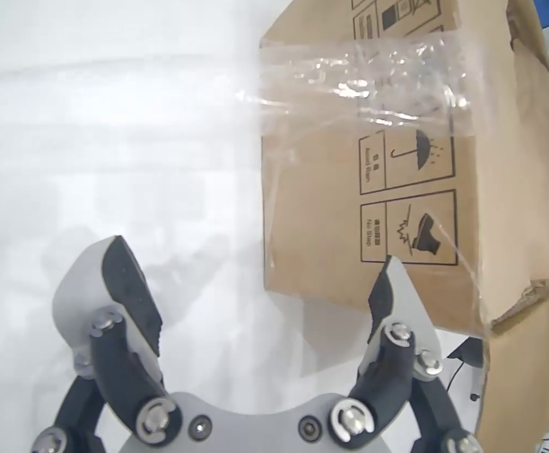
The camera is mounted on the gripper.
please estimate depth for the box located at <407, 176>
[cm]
approx. 13.9 cm
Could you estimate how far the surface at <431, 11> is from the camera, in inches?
approx. 5.1 in
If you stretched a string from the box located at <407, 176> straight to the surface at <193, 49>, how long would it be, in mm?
approx. 194 mm
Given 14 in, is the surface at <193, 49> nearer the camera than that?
yes
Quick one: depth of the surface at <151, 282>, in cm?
approx. 17.9 cm
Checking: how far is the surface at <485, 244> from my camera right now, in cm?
approx. 11.6 cm
